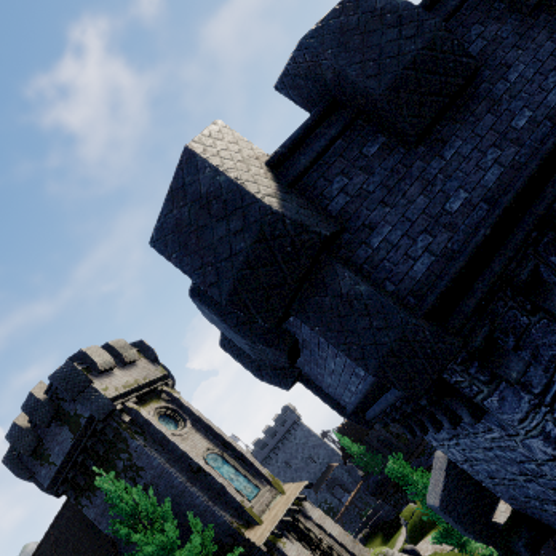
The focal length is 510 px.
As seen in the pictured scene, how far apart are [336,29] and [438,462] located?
394 inches

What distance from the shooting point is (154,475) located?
1106 inches

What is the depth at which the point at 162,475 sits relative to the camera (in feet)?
91.5

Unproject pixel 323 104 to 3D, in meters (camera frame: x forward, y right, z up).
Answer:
(6.41, 0.59, 2.15)

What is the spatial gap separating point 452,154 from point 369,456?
64.0m

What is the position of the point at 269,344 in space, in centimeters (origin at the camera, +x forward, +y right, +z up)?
(771, -11, -100)

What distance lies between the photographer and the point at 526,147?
6009mm

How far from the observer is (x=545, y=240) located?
6.09m

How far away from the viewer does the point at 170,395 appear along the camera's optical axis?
32681 millimetres

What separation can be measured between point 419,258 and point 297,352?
340 centimetres

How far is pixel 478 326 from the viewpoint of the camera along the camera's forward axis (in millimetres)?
5433

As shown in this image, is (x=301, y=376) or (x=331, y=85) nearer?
(x=331, y=85)

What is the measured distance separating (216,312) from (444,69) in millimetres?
4628

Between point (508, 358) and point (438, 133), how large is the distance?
2837 millimetres

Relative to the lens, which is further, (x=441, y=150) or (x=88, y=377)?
(x=88, y=377)

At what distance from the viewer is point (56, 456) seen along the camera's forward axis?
29650 millimetres

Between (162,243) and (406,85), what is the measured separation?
3382mm

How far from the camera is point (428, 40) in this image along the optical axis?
5999mm

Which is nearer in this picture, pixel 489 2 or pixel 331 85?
pixel 331 85

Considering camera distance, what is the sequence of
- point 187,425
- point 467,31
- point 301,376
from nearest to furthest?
1. point 467,31
2. point 301,376
3. point 187,425

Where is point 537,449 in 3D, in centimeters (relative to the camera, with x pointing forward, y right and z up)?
(564, 305, -202)

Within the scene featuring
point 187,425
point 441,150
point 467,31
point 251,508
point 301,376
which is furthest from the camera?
point 187,425

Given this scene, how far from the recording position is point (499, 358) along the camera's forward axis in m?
5.51
